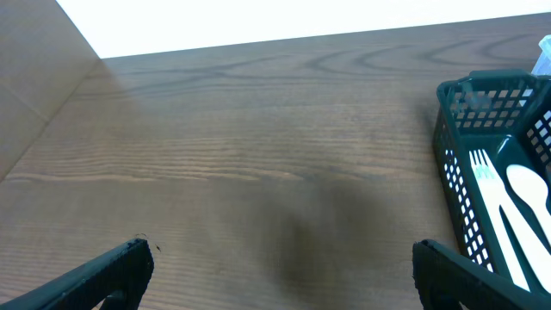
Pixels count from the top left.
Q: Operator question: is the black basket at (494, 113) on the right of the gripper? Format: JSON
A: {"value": true}
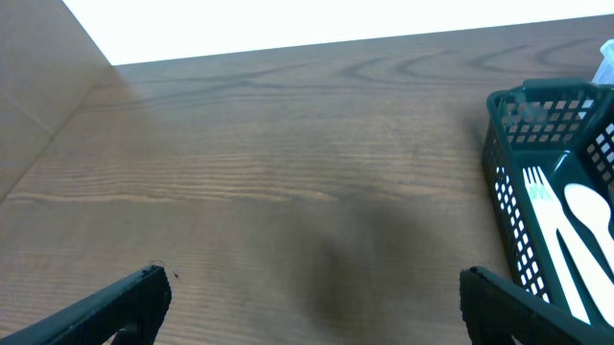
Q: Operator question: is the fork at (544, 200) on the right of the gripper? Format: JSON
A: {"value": true}
